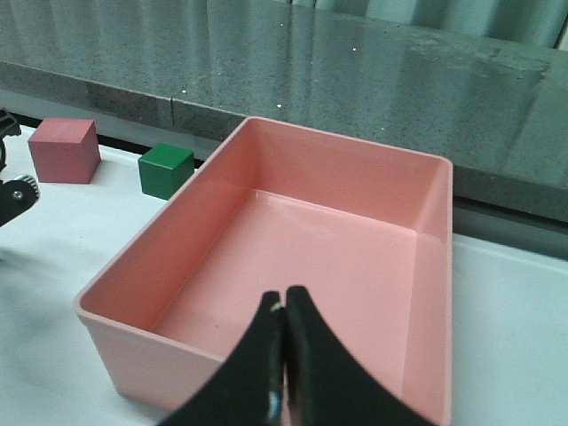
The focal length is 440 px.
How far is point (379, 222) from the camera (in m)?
0.535
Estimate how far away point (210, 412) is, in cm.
6.4
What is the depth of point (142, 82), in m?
0.583
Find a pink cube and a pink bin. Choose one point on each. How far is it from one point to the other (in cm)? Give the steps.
Pink cube: at (64, 144), depth ~ 51.7 cm
Pink bin: at (342, 216), depth ~ 53.8 cm
Gap across the image ~ 34.1 cm
Depth gap = 53.8 - 51.7 = 2.1 cm
Distance = sqrt(gap across the image**2 + depth gap**2) = sqrt(34.1**2 + 2.1**2) = 34.2 cm
